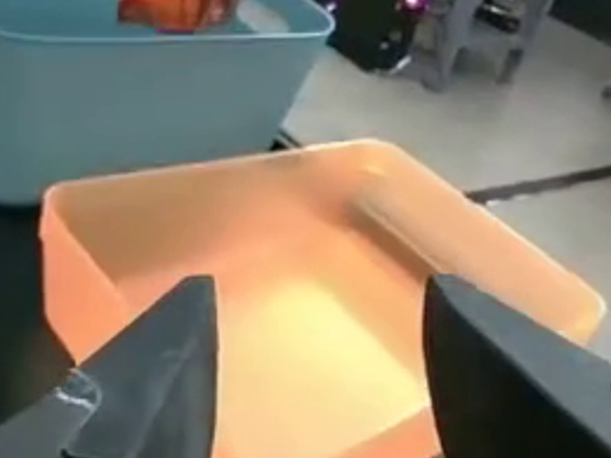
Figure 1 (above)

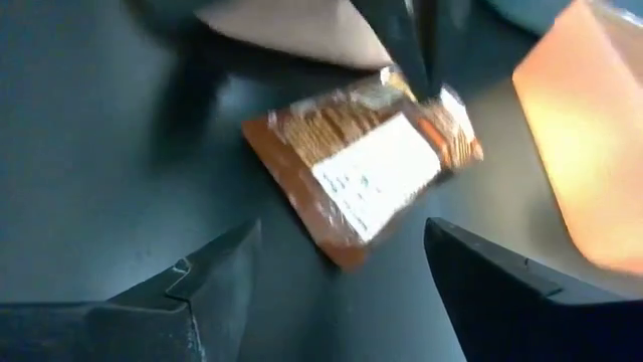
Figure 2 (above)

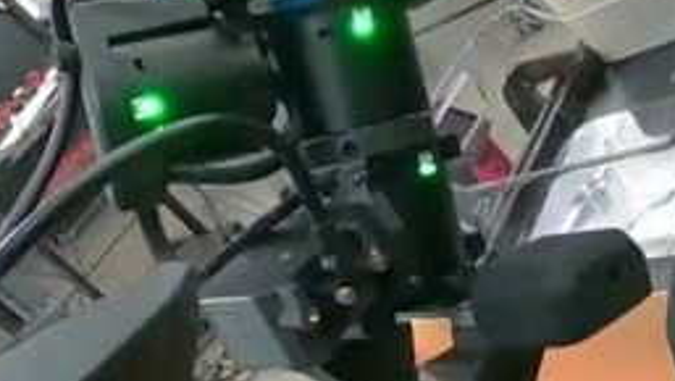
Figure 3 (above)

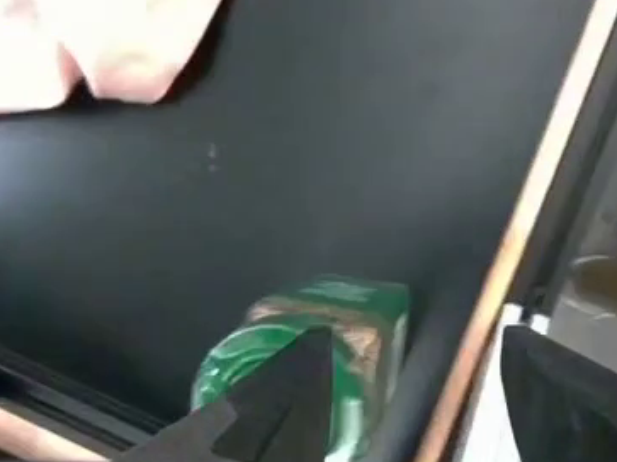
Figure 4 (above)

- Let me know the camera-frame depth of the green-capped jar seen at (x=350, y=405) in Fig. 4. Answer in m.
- 0.13 metres
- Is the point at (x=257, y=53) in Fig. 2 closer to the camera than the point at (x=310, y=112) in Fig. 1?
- yes
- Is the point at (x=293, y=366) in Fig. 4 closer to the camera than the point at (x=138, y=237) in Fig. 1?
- yes
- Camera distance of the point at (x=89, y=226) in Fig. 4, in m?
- 0.27 metres
